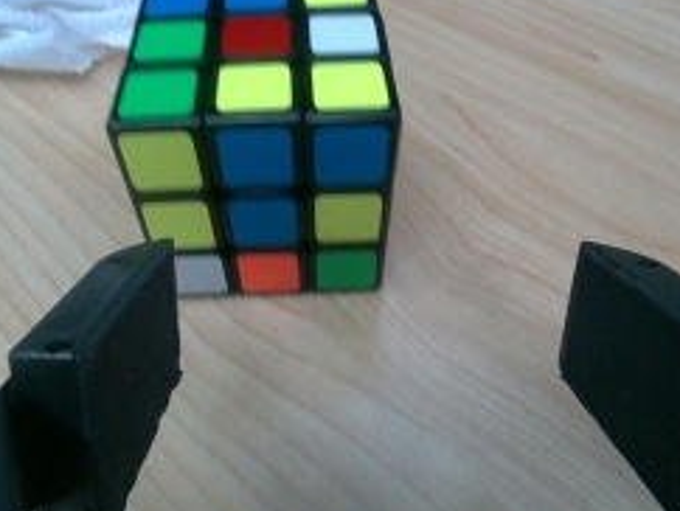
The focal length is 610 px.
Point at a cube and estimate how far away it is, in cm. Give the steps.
Position in the image: (257, 119)
Edges: (111, 140), (397, 129)
Apparent size = sqrt((397 - 111)^2 + (140 - 129)^2) = 286 px
True size: about 5.5 cm
Depth = focal length * true size / apparent size = 610 * 5.5 / 286 = 11.7 cm
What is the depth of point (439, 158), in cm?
18.8
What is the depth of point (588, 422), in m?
0.133
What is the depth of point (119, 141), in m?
0.116
